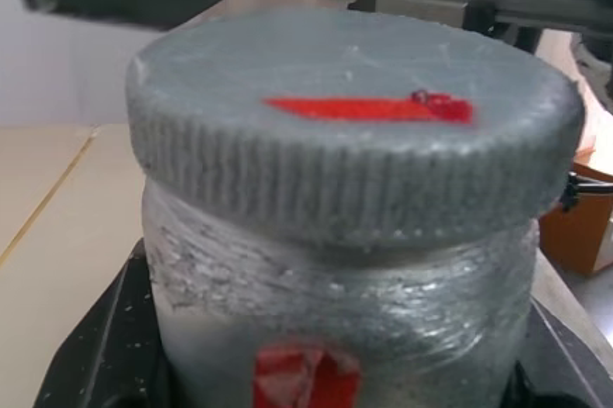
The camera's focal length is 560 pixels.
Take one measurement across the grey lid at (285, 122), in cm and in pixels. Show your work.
Real size ≈ 4.5 cm
Opposite edges: (128, 108), (574, 149)
Size in pixels = sqrt((574 - 128)^2 + (149 - 108)^2) = 448 px
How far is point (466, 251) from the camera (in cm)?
5.3
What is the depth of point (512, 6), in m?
0.102
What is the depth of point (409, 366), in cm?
5.4
